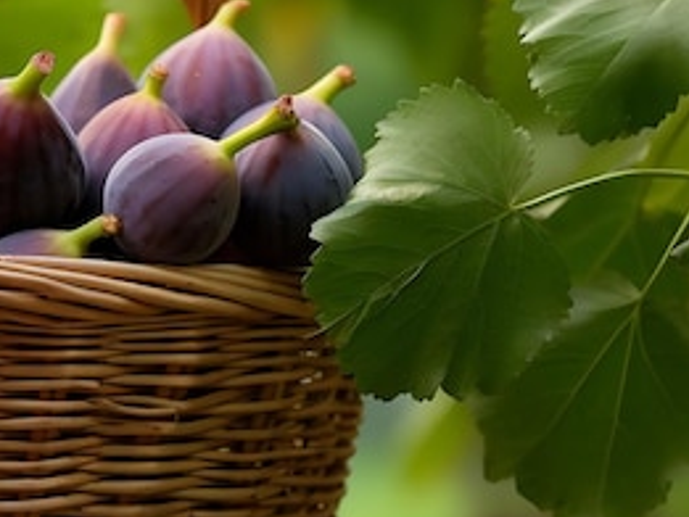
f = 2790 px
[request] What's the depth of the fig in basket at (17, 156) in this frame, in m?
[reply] 0.834
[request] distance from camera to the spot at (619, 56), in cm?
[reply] 80.3
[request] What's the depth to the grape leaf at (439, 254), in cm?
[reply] 82.1
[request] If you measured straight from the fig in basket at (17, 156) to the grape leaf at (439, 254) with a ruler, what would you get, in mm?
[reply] 128
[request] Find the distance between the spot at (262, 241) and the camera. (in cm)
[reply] 84.1
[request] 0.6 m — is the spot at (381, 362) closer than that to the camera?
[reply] No
